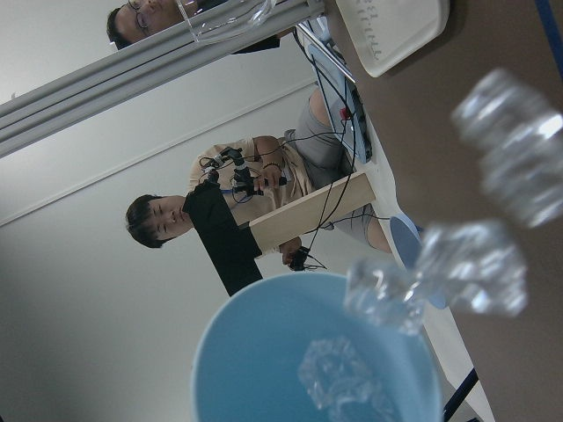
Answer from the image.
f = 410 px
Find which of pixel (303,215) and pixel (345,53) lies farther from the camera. I'd go with pixel (303,215).
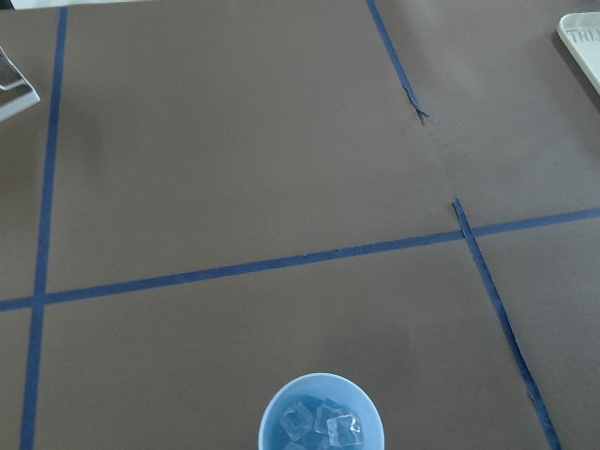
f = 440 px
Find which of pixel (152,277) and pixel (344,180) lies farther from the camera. I'd go with pixel (344,180).
